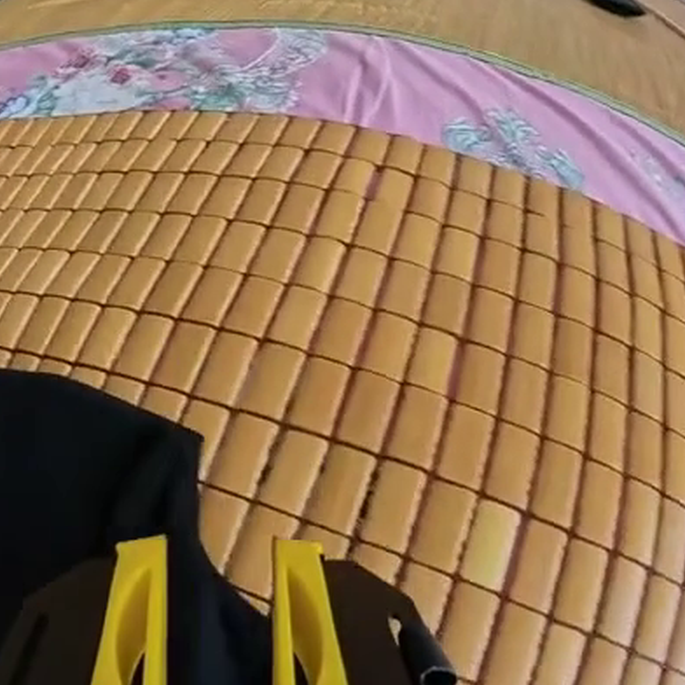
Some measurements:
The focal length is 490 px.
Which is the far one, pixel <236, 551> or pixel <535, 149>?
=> Pixel <535, 149>.
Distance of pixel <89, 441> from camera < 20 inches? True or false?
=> True.
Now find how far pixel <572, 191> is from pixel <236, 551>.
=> Approx. 14.3 inches.
